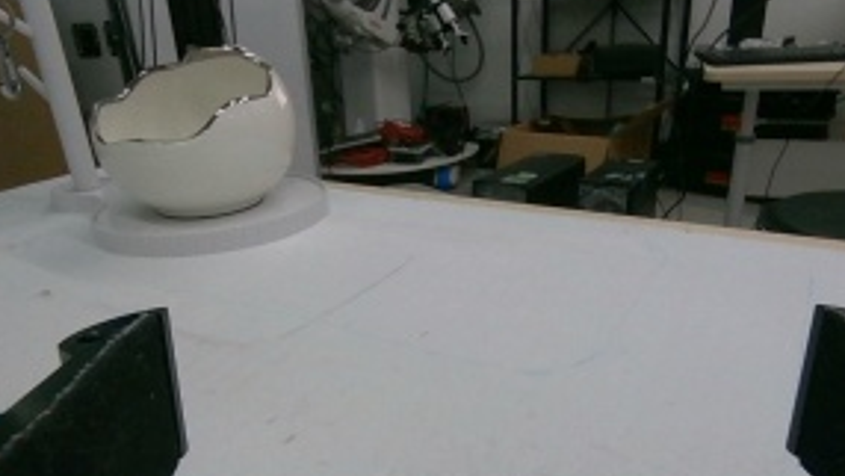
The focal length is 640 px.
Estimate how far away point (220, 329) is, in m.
0.307
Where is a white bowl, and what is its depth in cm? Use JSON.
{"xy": [211, 155], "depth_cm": 39.7}
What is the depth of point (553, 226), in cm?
41.7
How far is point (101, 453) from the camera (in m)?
0.072
